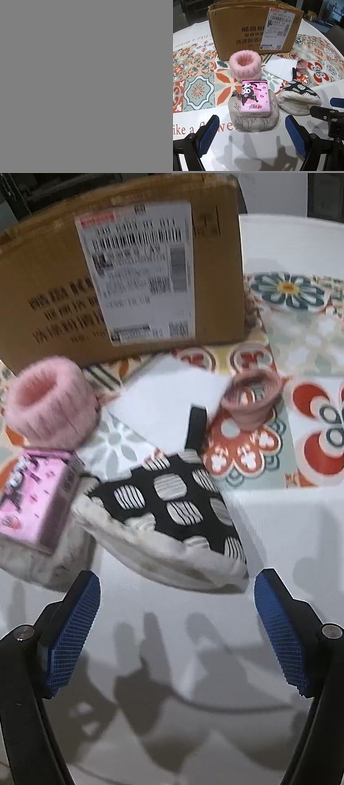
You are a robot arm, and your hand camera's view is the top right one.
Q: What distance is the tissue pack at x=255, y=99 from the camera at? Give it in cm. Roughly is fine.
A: Roughly 17 cm from the viewpoint.
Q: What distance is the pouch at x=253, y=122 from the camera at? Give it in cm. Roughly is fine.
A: It's roughly 16 cm from the lens.
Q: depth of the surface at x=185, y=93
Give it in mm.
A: 196 mm.
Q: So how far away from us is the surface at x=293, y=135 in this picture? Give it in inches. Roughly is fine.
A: 3 in from the camera.
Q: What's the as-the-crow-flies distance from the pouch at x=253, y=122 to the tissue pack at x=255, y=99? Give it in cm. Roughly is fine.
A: Around 4 cm, point to point.
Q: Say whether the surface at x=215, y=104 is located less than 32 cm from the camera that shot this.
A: Yes.
